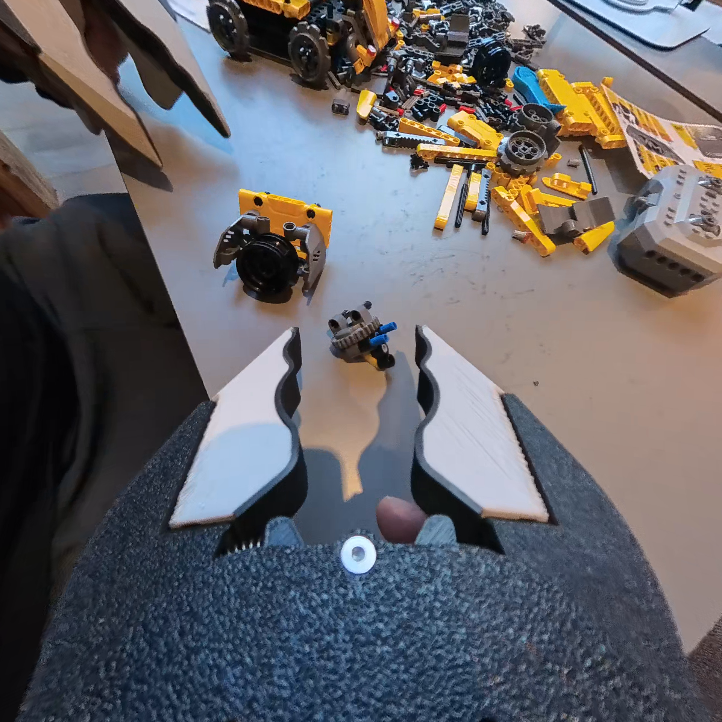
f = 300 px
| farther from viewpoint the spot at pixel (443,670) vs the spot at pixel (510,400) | The spot at pixel (510,400). |
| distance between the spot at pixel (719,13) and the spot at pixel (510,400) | 1.013 meters. |
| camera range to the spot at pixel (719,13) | 0.559 meters. |
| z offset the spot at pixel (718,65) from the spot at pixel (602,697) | 0.353 meters. |
